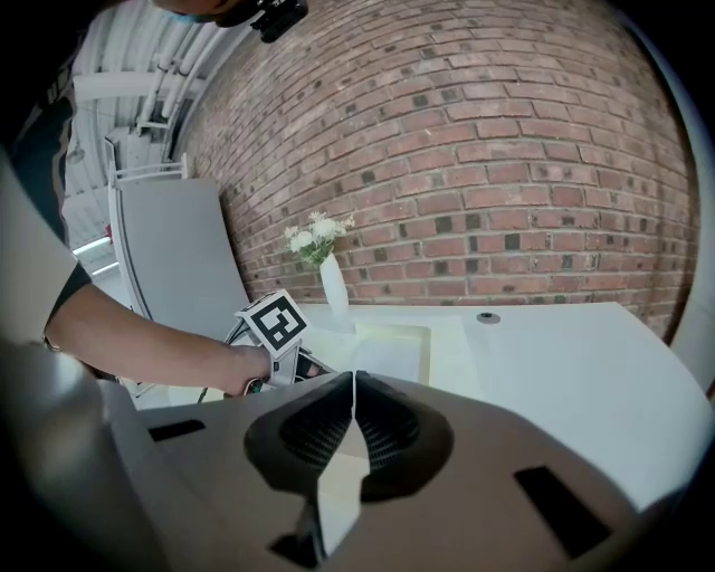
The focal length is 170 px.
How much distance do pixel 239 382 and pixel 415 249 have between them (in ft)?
1.57

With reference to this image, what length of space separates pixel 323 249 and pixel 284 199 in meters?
0.32

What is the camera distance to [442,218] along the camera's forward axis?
1.301 ft

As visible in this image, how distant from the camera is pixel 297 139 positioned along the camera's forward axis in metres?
0.47

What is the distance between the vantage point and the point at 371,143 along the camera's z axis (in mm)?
394

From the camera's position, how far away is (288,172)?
1.758 ft

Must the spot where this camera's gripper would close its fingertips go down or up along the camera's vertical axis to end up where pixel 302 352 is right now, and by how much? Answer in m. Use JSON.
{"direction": "down", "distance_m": 0.031}

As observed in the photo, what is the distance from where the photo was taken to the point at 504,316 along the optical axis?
0.34m

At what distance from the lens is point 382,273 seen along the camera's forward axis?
52.8 centimetres

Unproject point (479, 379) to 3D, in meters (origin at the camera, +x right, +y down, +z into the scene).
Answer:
(0.196, 0.148, 0.215)

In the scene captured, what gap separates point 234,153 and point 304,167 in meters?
0.54

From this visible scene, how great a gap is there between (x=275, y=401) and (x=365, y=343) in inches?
12.82

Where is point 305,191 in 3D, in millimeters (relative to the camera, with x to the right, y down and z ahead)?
(-183, -337, 538)

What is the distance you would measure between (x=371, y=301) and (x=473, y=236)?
37.1cm

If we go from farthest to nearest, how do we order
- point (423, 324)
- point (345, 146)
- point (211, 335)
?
point (211, 335), point (345, 146), point (423, 324)

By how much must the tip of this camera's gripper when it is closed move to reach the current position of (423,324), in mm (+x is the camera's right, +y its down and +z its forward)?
(134, 19, 199)

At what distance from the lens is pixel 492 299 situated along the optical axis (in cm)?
40.3

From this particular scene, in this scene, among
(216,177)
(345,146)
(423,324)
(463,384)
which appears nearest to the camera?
(463,384)

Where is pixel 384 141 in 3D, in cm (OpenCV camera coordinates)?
(7.6, -40.1, 37.7)

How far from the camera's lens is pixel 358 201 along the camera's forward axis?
1.565ft

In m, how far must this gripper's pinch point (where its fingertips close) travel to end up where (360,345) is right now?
0.28

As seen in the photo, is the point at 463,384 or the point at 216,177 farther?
the point at 216,177

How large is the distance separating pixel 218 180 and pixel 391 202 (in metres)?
1.05

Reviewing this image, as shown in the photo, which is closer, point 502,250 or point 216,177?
point 502,250

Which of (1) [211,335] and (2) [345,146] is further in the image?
(1) [211,335]

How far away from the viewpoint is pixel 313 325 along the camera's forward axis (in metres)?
0.51

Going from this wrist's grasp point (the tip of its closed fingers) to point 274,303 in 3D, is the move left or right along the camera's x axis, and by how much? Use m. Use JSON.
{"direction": "left", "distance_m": 0.092}
